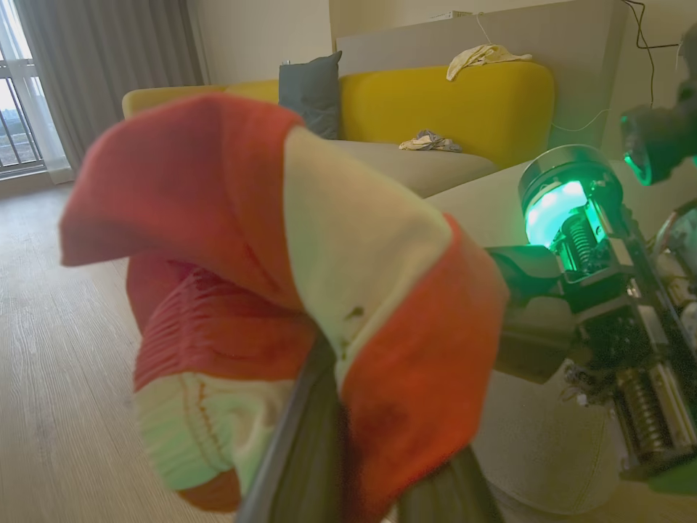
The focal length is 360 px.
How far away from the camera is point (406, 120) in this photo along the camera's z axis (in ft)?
4.978

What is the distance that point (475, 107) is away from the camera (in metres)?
1.277

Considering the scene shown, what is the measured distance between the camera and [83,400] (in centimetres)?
83.1

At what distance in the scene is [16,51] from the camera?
2.557 meters

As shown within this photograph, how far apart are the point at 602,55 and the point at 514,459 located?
52.52 inches

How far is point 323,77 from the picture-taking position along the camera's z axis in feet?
5.626

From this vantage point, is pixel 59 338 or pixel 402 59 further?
pixel 402 59

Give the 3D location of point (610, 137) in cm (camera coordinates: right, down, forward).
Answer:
(99.2, -47.0, 124.1)

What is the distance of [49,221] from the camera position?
200.0cm

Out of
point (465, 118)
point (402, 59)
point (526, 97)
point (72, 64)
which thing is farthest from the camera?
point (72, 64)

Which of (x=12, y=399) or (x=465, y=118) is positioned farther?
(x=465, y=118)

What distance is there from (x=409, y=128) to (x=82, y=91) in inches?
106.48

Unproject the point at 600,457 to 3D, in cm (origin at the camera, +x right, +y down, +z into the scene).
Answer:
(28.7, 22.5, 38.2)

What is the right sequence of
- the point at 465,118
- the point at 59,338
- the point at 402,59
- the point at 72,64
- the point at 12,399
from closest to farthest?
the point at 12,399
the point at 59,338
the point at 465,118
the point at 402,59
the point at 72,64

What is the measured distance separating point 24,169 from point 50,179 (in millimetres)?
196

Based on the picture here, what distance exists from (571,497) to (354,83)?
173.1 cm

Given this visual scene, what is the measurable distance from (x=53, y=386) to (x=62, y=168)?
2721 mm

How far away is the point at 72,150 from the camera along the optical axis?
9.309ft

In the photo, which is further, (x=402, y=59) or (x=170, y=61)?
(x=170, y=61)

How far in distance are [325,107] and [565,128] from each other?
1.078 m

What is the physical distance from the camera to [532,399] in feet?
1.303

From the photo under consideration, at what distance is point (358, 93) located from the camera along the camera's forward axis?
167.3cm

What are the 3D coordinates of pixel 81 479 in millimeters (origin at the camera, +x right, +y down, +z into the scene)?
(-474, 387, 659)
